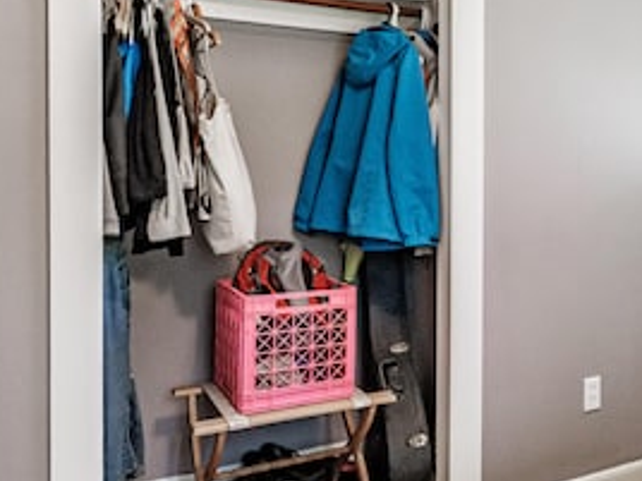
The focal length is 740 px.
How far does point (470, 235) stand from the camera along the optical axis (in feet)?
7.48

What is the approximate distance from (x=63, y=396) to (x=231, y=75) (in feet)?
4.09

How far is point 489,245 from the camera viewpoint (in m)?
2.32

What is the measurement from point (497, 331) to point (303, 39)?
1.27 meters

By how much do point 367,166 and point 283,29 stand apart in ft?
2.19

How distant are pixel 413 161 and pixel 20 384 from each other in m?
1.22

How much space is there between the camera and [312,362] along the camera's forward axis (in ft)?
7.83

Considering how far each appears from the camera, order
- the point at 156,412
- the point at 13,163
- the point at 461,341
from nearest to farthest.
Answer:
1. the point at 13,163
2. the point at 461,341
3. the point at 156,412

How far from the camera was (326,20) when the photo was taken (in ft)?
8.68

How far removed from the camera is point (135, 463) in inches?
101

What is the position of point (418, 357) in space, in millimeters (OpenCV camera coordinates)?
(377, 437, 2782)

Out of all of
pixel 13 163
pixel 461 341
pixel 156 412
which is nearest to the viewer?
pixel 13 163

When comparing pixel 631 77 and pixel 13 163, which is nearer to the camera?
pixel 13 163

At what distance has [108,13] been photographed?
221cm

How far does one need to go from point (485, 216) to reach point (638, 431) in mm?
1061

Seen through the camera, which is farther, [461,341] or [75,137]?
[461,341]

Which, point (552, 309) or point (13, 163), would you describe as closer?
point (13, 163)

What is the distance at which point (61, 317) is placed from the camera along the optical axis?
1898mm

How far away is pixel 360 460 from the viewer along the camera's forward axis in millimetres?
2446

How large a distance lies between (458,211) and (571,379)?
2.46 feet

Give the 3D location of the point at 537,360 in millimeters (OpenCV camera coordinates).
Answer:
(735, 404, 2425)

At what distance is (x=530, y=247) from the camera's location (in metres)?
2.38

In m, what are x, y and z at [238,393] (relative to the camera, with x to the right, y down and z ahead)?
(-0.23, 0.45, 2.35)
